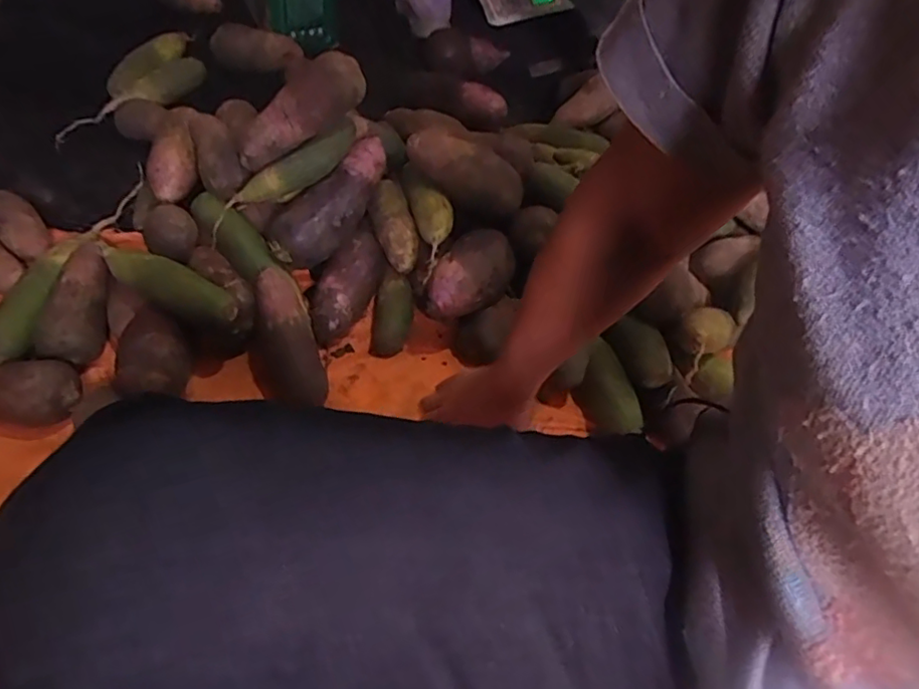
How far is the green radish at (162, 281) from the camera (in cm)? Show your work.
Endpoints: (103, 250), (236, 317)
Actual size ≈ 17.3 cm
Size in the image = √((236 − 103)² + (317 − 250)²) = 149 px
Focal length ≈ 620 px
Depth = focal length × actual size ÷ size in the image = 620 × 17.3 ÷ 149 = 72.0 cm
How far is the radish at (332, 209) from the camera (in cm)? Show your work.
Endpoints: (277, 257), (386, 155)
Actual size ≈ 19.1 cm
Size in the image = √((386 − 277)² + (257 − 155)²) = 149 px
Depth = focal length × actual size ÷ size in the image = 620 × 19.1 ÷ 149 = 79.5 cm
